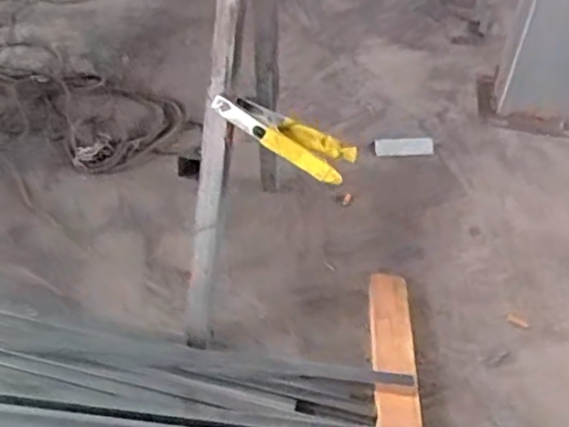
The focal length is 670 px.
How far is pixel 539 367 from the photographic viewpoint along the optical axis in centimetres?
101.4

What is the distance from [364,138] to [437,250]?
421 millimetres

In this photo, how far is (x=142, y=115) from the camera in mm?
1513

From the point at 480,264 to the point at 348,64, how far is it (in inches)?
33.30

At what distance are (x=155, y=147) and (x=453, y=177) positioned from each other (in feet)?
2.053

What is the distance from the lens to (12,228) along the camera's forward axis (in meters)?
1.217

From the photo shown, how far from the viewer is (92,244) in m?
1.167

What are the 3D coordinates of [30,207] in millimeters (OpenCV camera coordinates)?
(-474, -12, 1263)

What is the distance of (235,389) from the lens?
0.924m

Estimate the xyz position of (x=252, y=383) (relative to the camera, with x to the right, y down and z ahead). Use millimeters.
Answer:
(-43, 234, 932)

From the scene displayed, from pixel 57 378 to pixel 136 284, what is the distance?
0.224 meters

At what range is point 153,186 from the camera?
1349 mm

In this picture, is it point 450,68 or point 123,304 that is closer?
point 123,304

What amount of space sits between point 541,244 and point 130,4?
151.5cm

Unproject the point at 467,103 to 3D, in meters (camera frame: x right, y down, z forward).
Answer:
(0.455, -0.272, 1.665)

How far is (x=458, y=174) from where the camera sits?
1.379 m

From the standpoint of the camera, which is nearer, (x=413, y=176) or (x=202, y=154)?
(x=202, y=154)

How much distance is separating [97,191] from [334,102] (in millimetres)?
626

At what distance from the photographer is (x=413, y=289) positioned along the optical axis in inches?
43.93

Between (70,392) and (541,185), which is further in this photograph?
(541,185)

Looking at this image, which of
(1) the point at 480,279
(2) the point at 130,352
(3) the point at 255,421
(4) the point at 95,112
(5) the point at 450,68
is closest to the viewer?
(3) the point at 255,421

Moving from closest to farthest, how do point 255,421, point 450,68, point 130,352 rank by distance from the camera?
point 255,421 < point 130,352 < point 450,68

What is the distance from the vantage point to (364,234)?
4.018 feet
